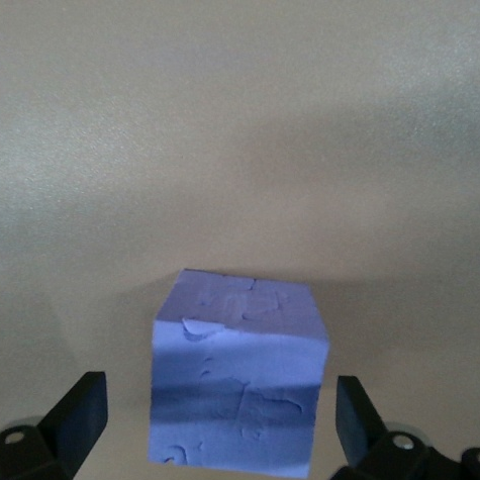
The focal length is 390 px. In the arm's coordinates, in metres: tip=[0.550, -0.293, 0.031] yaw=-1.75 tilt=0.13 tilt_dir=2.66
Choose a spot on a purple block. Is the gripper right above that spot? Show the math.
Purple block: pixel (234, 389)
Spot straight below the gripper: (222, 394)
Error right in the picture ≈ 0.007 m
Error up in the picture ≈ 0.017 m
Picture right, in the arm's axes = (cos(yaw), sin(yaw)) = (cos(-1.75), sin(-1.75)) = (-0.178, -0.984)
Picture up, in the arm's axes = (-sin(yaw), cos(yaw)) = (0.984, -0.178)
Move = error right * picture right + error up * picture up = 0.007 * (-0.178, -0.984) + 0.017 * (0.984, -0.178) = (0.015, -0.010) m
Target = tip + move = (0.550, -0.293) + (0.015, -0.010) = (0.565, -0.303) m
Length of the move = sqrt(0.015^2 + (-0.010)^2) = 0.018 m
Lined up (within 0.02 m)? 0.018 < 0.02, so yes
